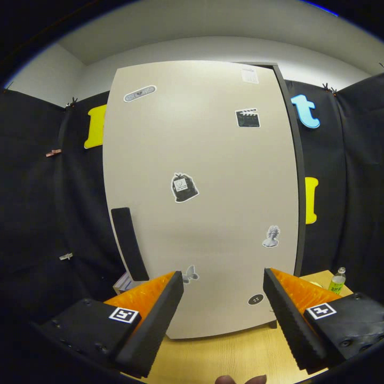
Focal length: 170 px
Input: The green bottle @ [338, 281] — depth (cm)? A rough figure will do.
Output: 40 centimetres
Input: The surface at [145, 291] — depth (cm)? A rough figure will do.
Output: 11 centimetres
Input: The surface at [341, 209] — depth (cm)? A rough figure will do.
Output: 84 centimetres
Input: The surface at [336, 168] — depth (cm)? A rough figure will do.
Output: 83 centimetres
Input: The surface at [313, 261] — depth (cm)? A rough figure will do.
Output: 90 centimetres
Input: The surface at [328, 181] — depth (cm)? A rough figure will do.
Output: 85 centimetres
